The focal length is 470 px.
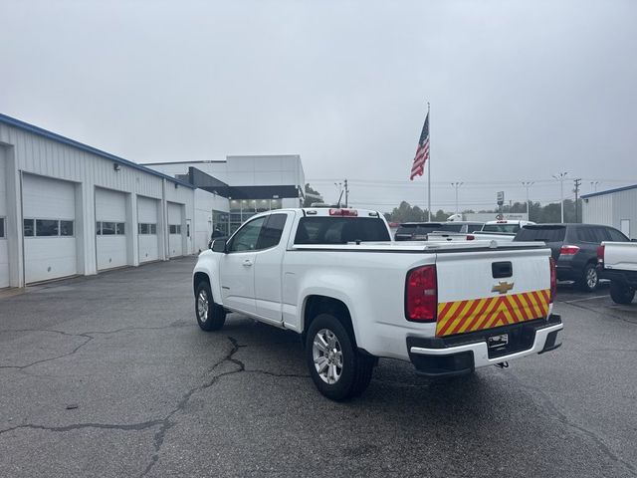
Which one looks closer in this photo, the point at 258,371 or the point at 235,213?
the point at 258,371

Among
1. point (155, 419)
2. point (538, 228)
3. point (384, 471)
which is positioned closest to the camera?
point (384, 471)

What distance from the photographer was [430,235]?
7078mm

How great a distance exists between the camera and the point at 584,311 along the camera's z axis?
9320mm

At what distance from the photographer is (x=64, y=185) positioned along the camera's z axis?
16844mm

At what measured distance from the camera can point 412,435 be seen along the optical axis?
380 centimetres

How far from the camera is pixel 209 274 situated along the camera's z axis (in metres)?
7.32

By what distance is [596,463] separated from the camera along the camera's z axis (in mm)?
3309

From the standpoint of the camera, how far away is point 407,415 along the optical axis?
421 centimetres

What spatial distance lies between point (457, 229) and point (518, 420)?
16.6m

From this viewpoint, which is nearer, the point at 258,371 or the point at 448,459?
the point at 448,459

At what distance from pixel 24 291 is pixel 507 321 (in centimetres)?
1371

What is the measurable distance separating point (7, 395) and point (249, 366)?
2.52 m

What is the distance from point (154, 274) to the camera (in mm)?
18250

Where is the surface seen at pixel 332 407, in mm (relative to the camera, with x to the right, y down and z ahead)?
(136, 1586, 4371)

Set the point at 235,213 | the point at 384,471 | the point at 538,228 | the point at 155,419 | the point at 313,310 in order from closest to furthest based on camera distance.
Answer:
1. the point at 384,471
2. the point at 155,419
3. the point at 313,310
4. the point at 538,228
5. the point at 235,213

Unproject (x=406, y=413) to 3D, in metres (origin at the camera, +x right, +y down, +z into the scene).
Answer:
(0.80, 1.60, 4.25)

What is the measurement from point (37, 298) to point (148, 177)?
1310 cm

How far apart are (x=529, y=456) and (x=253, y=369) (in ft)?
10.4

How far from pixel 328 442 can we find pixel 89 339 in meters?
5.20

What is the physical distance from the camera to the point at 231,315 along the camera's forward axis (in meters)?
9.22

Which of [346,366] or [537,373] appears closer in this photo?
[346,366]

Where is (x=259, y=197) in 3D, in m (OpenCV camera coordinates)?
(-5.72, -3.99, 44.94)
